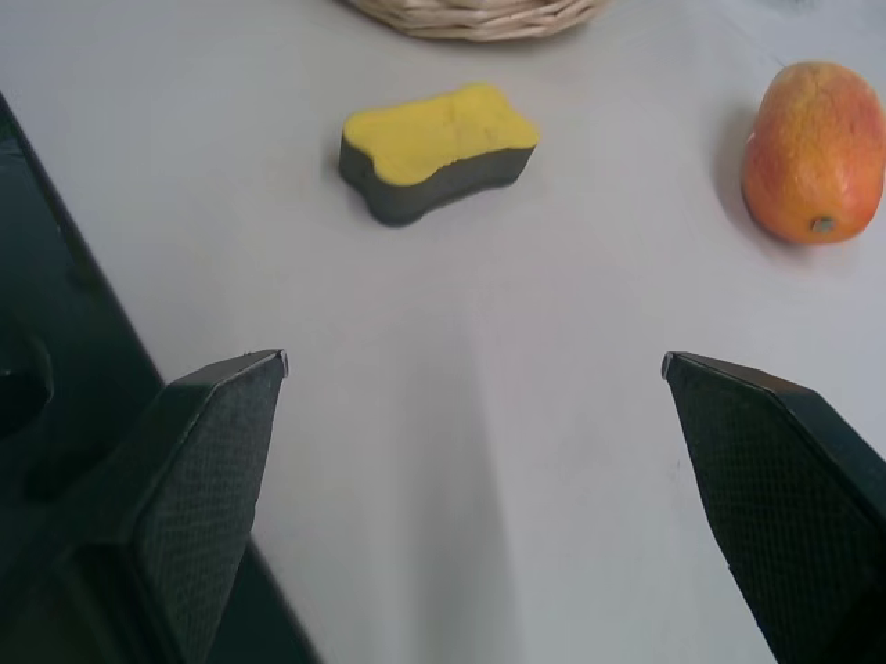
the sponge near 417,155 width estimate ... 3.9 cm
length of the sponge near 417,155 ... 7.3 cm
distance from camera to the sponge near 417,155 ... 19.8 cm
